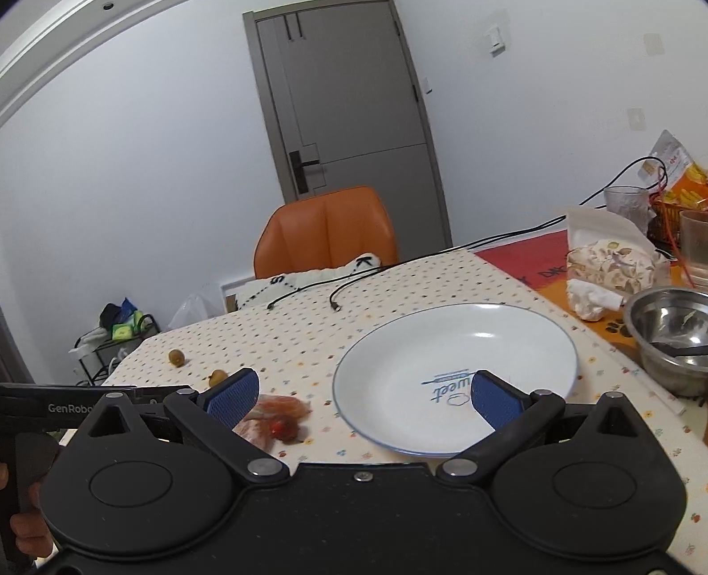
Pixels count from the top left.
> distance from camera to the plate near (455,350)? In cm, please. A rough figure will do.
33
> distance from camera to the point at (341,482)? In cm, please. A rough figure will do.
5
> distance from camera to the point at (619,138)? In cm, please. A rough figure will do.
57
> distance from camera to the point at (481,293)? In cm, please. A rough figure will do.
46
> distance from camera to the point at (126,465)? In cm, please. A rough figure will do.
5
